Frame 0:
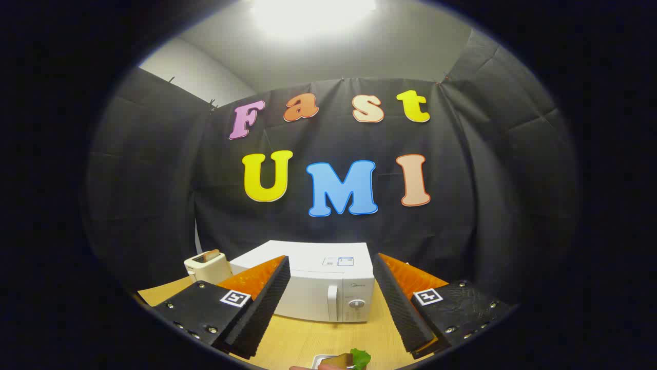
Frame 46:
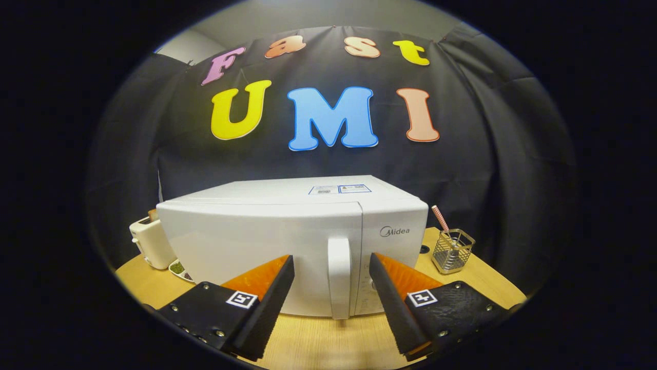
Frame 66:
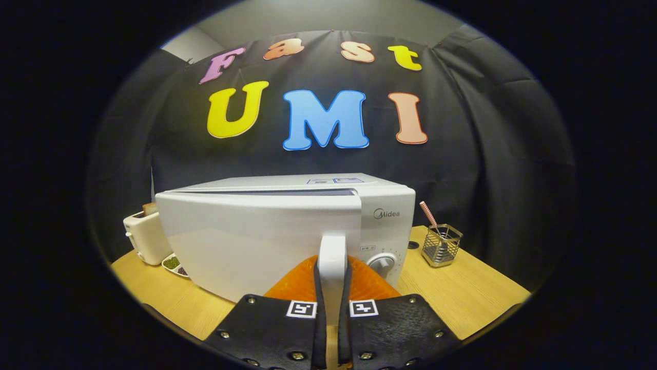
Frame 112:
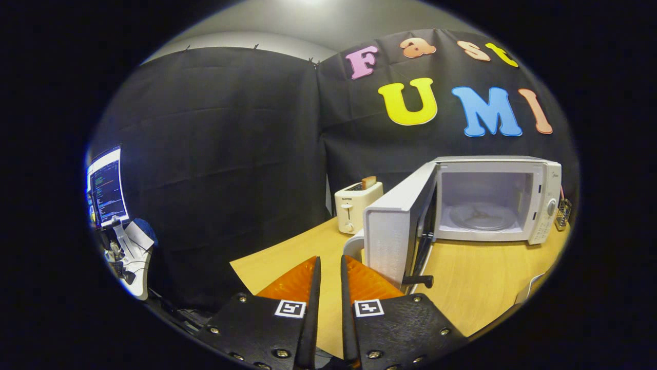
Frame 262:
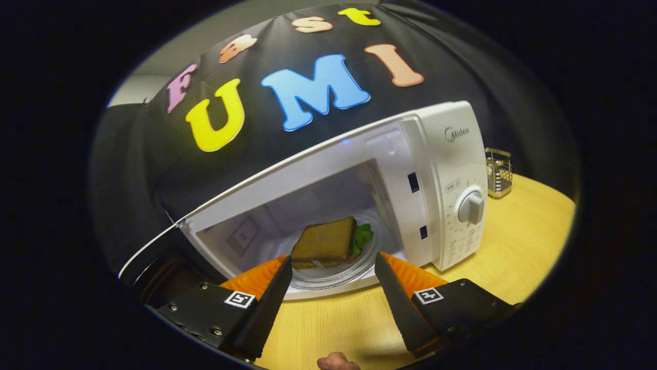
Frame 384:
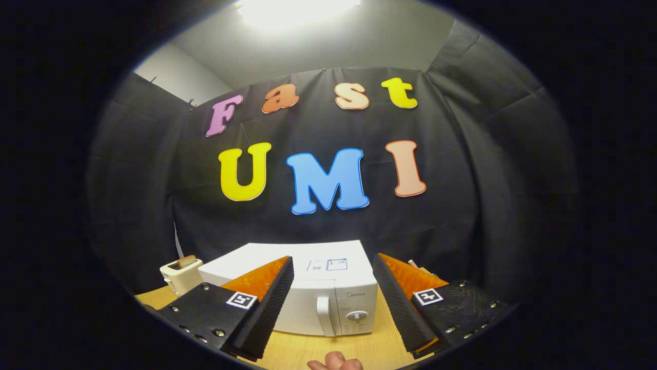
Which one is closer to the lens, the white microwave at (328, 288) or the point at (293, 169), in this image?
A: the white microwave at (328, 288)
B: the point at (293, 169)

A

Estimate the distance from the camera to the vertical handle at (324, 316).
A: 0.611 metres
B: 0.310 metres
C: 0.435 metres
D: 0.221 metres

D

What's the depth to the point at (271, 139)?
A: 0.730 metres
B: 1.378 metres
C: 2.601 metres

A

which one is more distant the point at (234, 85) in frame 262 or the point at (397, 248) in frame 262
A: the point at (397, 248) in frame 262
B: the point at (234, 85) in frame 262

B

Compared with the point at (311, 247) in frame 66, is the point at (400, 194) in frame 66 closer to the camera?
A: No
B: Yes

A

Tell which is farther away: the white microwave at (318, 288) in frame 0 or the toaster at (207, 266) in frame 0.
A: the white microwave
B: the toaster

B

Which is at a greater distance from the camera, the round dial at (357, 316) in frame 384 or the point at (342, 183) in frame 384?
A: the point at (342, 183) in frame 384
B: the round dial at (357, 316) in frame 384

A

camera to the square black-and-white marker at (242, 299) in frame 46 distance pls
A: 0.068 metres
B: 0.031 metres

A

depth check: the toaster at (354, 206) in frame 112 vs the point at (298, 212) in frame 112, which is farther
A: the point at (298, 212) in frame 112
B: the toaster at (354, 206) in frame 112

A

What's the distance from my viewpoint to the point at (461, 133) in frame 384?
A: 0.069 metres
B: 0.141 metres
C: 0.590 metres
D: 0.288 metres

C

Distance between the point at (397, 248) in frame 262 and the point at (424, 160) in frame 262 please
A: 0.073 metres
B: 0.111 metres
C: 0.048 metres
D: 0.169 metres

D

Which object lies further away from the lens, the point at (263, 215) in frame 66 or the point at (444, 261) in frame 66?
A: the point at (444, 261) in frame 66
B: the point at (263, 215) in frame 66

A

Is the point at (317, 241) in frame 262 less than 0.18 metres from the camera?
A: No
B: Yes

A

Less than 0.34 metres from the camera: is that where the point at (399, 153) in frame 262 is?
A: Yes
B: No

A

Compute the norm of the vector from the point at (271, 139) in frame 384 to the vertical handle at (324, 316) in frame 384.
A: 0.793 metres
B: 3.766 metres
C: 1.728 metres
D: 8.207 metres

A

